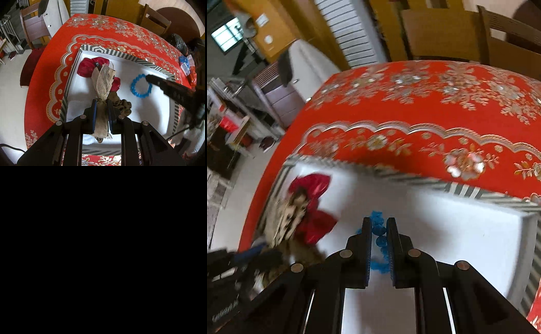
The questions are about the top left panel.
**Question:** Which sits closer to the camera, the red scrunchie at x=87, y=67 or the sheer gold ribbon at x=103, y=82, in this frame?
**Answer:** Pretty sure it's the sheer gold ribbon.

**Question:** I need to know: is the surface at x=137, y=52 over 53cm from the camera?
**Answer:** No.

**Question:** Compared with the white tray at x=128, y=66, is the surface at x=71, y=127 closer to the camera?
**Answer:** Yes.

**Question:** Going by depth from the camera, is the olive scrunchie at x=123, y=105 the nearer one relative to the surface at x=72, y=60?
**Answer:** Yes.

